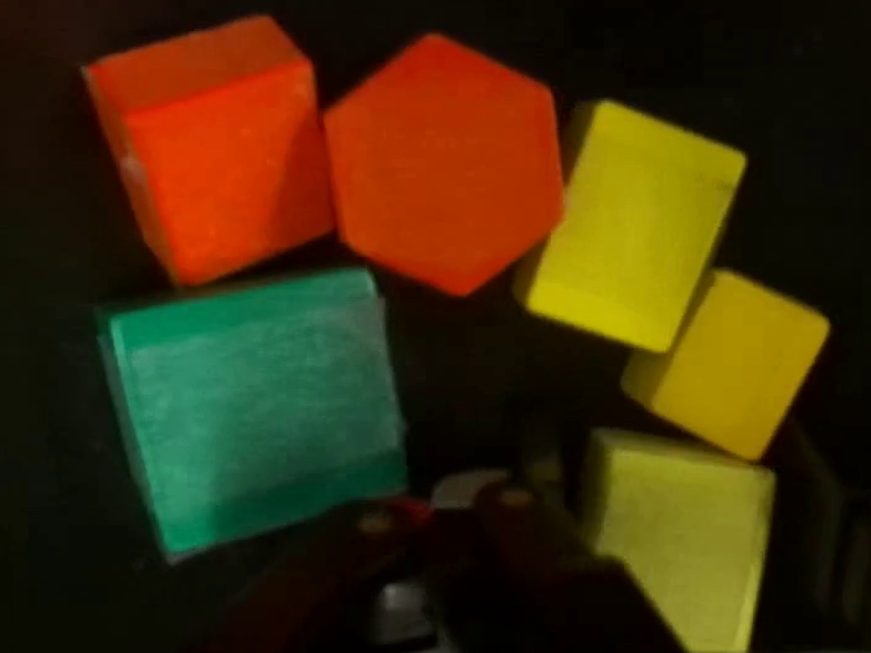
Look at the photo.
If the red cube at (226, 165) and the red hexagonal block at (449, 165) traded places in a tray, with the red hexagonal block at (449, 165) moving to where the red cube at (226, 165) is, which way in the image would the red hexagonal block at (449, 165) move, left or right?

left

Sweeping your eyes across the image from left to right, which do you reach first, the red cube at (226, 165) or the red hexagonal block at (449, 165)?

the red cube

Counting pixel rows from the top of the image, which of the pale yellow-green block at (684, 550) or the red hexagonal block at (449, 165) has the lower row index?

the red hexagonal block

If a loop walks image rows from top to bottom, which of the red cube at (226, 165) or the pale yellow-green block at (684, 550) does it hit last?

the pale yellow-green block

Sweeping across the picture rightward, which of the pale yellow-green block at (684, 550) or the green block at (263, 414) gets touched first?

the green block

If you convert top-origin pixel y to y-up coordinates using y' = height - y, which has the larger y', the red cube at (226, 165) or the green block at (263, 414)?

the red cube

